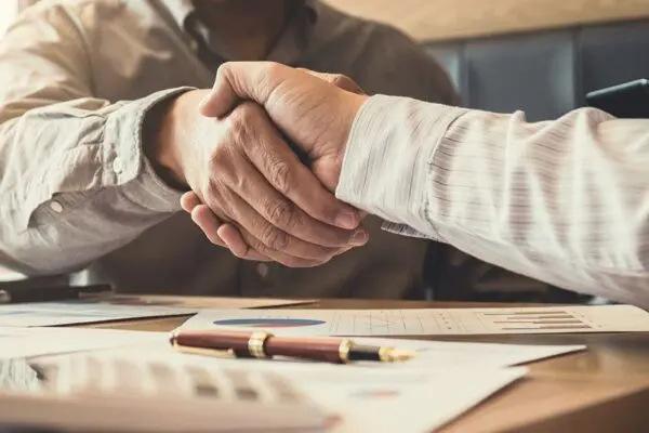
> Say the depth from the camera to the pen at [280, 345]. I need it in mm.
The pen at [280, 345] sits about 808 millimetres away.
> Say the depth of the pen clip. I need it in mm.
The pen clip sits about 829 millimetres away.
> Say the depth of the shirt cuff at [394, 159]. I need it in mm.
The shirt cuff at [394, 159] sits about 929 millimetres away.
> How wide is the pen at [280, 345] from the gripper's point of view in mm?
My estimate is 11 millimetres.
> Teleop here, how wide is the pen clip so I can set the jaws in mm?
Close to 5 millimetres.
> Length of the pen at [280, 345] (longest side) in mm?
I make the pen at [280, 345] about 151 millimetres.
